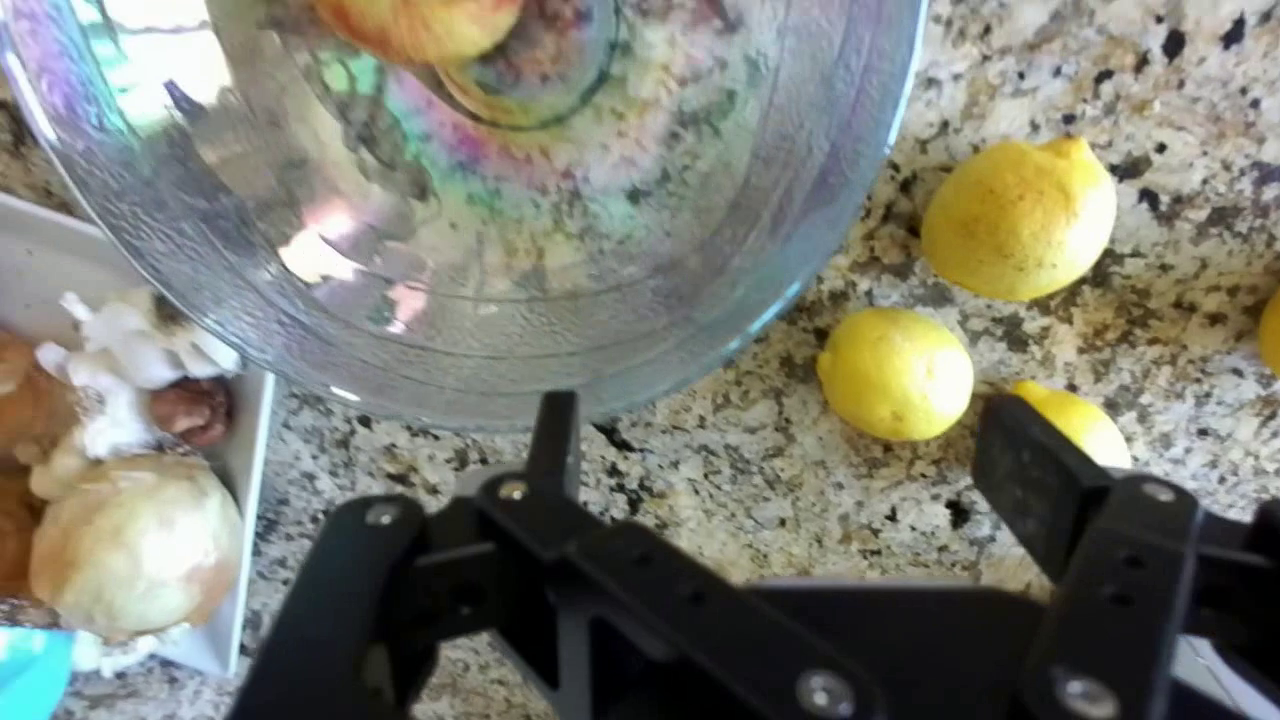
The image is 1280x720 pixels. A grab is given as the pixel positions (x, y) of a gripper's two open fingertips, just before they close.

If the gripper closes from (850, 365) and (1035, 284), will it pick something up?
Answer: No

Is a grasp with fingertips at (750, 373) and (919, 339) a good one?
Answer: No

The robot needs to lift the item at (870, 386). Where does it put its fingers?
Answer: [[804, 403], [979, 323]]

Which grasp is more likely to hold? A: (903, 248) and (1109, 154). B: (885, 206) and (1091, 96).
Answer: A

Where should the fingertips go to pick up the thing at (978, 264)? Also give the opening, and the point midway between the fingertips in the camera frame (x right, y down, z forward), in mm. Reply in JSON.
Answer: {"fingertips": [[938, 302], [1093, 114]], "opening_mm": 90, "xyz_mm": [149, -60, 298]}

